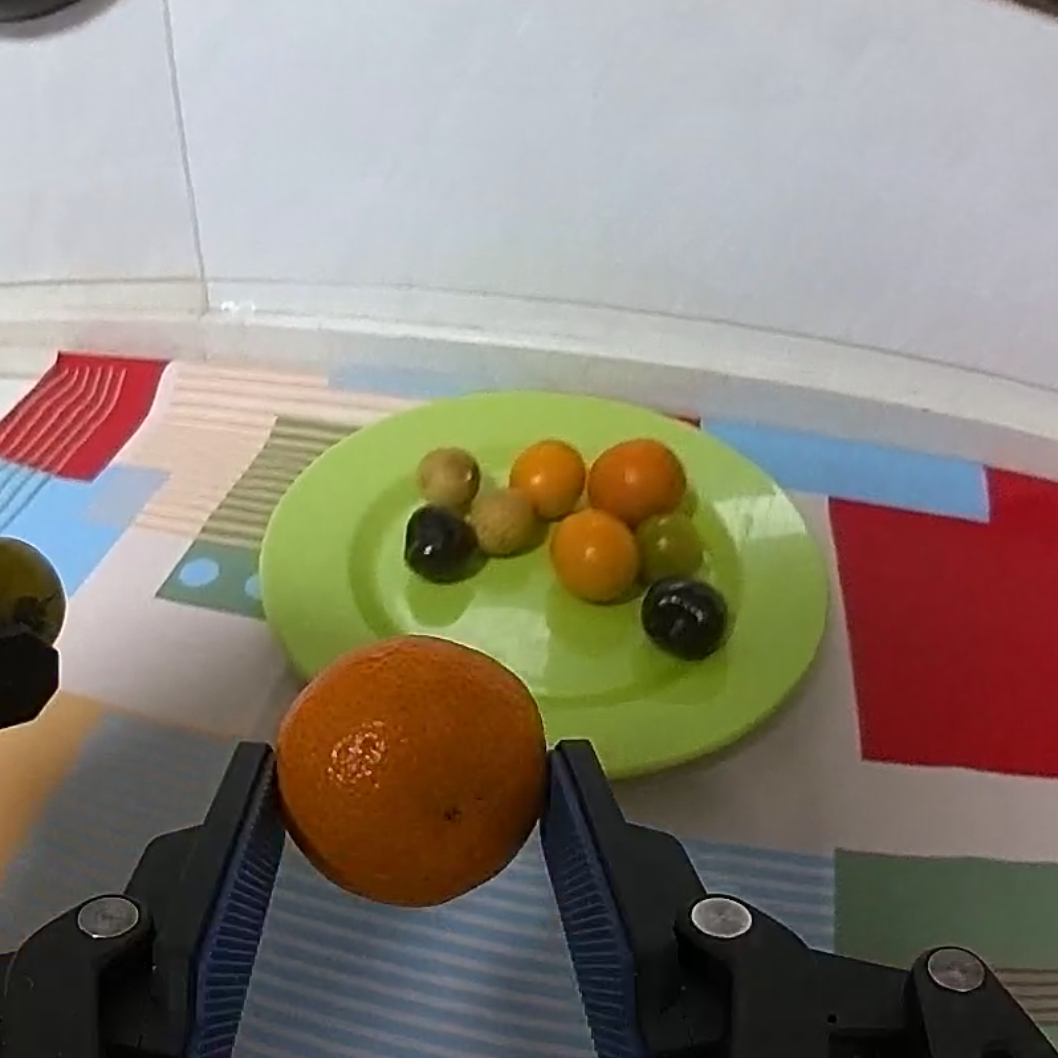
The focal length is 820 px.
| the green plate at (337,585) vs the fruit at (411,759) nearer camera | the fruit |
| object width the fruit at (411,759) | 0.038 m |
